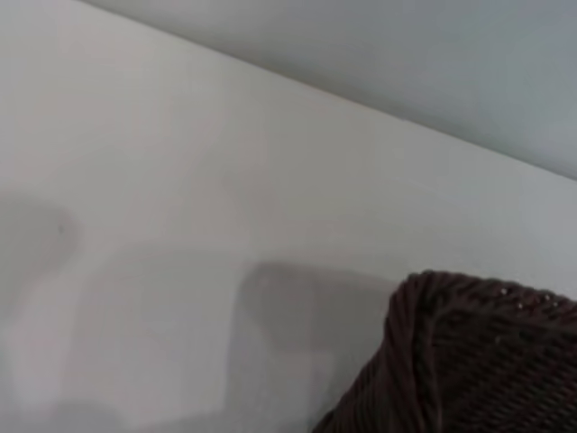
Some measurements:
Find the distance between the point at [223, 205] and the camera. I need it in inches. That's 10.8 in.
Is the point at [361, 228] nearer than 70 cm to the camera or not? Yep.
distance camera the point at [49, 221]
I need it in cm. Approximately 22.8 cm.
